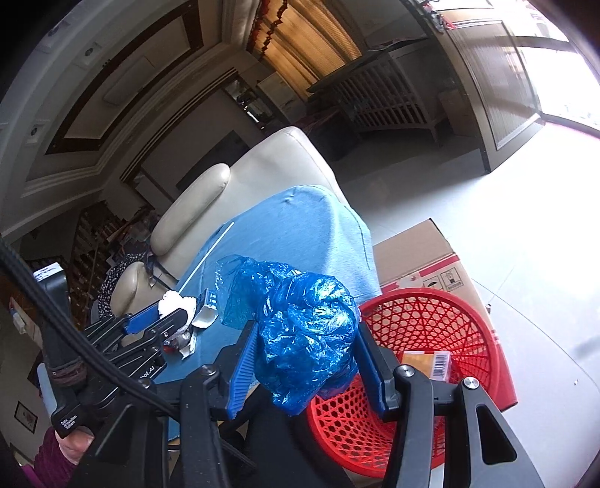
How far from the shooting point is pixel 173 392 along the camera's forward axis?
0.065m

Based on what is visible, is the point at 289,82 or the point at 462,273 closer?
the point at 462,273

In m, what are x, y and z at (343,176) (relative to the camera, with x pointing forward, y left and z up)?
(2.125, -0.385, 0.857)

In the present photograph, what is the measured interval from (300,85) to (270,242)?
422.6 cm

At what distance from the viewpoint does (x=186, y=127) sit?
365.2cm

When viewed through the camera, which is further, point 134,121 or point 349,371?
point 134,121

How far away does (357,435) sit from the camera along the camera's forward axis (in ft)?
0.812

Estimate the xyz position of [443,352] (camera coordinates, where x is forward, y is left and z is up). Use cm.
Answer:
(27.0, -19.9, -12.7)

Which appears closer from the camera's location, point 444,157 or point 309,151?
point 309,151

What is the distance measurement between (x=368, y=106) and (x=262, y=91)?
291.9cm

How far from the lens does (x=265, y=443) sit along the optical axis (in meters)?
0.252

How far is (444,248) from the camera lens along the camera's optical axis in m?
0.432

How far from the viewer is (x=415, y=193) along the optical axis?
1290 millimetres

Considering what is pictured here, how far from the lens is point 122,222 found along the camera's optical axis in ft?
12.562

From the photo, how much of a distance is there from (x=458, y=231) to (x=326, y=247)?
2.921 ft

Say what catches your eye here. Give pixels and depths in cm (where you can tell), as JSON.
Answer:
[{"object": "dark red sleeve", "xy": [56, 455]}, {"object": "red basket", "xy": [423, 322], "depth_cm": 30.0}, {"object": "cardboard box", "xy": [416, 255], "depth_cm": 47.0}]

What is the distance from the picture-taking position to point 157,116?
10.530 ft

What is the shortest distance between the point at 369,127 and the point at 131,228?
11.733 feet
